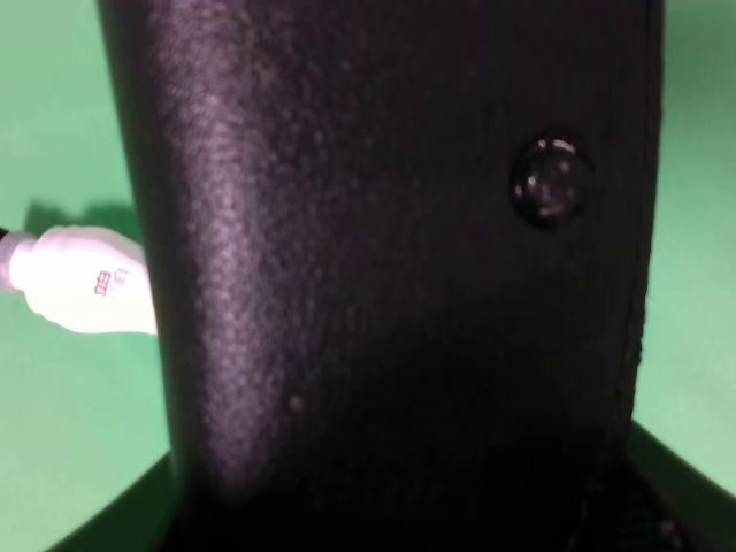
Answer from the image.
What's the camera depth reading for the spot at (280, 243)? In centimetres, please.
Looks like 6.6 cm.
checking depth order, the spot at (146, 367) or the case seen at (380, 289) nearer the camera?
The case seen at (380, 289) is closer.
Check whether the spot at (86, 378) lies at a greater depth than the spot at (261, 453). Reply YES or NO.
YES
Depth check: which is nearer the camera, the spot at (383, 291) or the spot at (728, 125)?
The spot at (383, 291) is the nearer one.
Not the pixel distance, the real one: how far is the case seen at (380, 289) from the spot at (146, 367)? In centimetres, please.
Around 28.1 cm, point to point.
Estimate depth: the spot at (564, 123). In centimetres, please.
About 6.9 cm.
